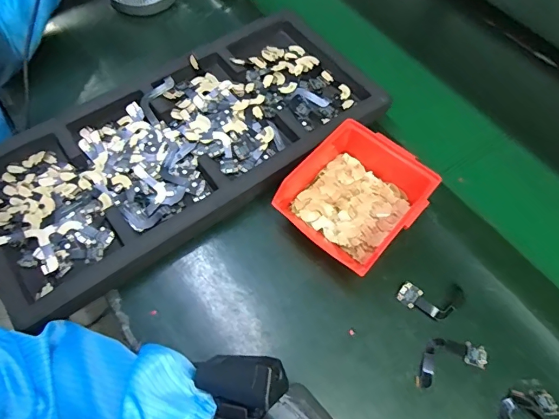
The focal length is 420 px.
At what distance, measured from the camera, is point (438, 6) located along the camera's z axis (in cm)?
100.3

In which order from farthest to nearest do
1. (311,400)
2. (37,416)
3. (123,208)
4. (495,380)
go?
(123,208) → (495,380) → (311,400) → (37,416)

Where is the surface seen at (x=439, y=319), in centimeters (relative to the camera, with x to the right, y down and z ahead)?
(15.9, 11.0, 43.7)

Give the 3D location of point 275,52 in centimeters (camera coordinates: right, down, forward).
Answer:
(-0.6, -22.4, 58.6)

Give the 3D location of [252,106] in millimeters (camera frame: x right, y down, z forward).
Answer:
(-35, -133, 531)

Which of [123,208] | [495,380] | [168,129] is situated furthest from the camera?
[168,129]

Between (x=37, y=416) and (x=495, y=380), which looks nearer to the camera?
(x=37, y=416)

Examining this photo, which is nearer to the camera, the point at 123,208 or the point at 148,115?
the point at 123,208

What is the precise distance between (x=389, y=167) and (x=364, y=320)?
0.180 meters

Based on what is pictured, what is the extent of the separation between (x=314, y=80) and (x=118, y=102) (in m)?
0.258

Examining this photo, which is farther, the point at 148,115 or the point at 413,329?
the point at 148,115

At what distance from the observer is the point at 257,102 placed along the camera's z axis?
21.07 inches

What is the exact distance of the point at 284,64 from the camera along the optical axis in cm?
56.7

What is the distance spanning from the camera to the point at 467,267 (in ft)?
1.538

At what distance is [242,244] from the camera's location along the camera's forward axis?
46.9 cm

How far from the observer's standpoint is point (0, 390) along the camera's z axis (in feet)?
1.006

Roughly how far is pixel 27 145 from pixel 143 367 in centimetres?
31.1

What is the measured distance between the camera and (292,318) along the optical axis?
1.405 ft

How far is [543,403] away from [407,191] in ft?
0.771

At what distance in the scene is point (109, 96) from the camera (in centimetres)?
50.4

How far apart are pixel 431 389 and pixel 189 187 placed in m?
0.320

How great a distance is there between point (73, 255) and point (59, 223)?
0.140 feet

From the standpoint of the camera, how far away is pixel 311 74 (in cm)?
56.6
